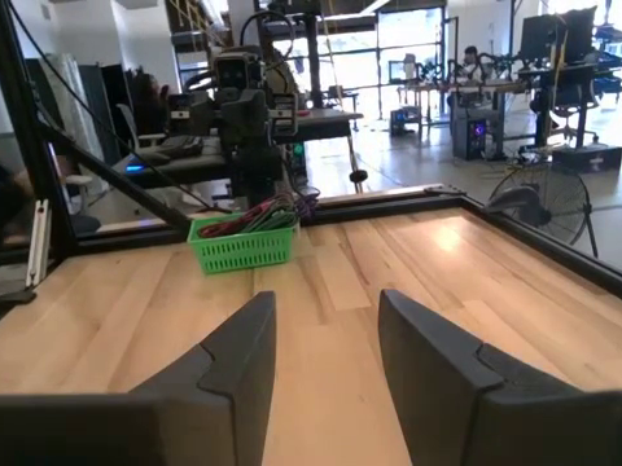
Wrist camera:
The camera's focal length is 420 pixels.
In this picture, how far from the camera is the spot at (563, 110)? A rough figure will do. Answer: 443 cm
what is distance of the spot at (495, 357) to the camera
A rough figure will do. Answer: 7 cm
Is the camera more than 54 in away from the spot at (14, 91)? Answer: no
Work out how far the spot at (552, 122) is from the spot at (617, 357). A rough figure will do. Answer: 494 cm
